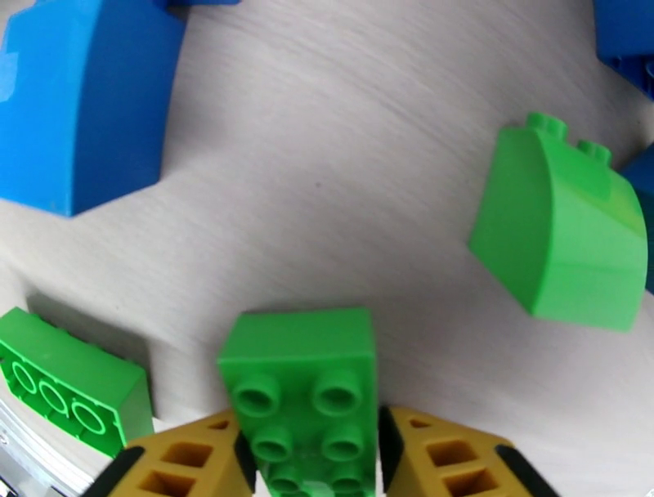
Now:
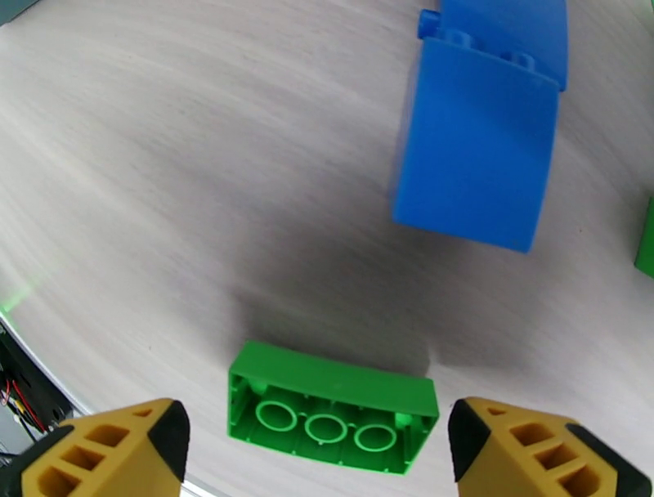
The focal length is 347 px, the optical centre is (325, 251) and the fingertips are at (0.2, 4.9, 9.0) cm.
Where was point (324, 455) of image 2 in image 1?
[66, 426]
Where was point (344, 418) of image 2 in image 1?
[59, 390]
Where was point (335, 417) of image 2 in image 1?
[51, 387]
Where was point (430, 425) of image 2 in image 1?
[114, 418]
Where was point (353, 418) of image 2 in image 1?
[66, 392]
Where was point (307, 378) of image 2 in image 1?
[28, 343]
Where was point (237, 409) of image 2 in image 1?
[6, 367]
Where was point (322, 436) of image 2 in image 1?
[56, 405]
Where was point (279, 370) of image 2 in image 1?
[19, 335]
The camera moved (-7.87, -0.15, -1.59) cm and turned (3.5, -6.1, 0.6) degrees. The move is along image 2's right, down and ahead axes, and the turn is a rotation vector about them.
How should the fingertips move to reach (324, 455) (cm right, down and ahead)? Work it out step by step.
In image 1: (66, 426)
Lens distortion: too large to triangulate
Depth by eye ≈ 9.9 cm
Right of the camera ≈ 0.0 cm
Down from the camera ≈ 6.7 cm
From the fingertips = (right, down, depth) - fingertips = (0.0, 6.7, 9.9) - (0.2, 4.9, 9.0) = (-0.2, 1.8, 0.9) cm
Is that point where the fingertips would close? no
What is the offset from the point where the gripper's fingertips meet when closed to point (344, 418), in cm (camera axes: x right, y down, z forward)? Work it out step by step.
In image 1: (59, 390)
Lens distortion: too large to triangulate
Depth by eye ≈ 9.4 cm
Right of the camera ≈ 0.6 cm
Down from the camera ≈ 5.0 cm
From the fingertips = (right, down, depth) - fingertips = (0.6, 5.0, 9.4) - (0.2, 4.9, 9.0) = (0.4, 0.1, 0.4) cm
Is that point where the fingertips would close? yes
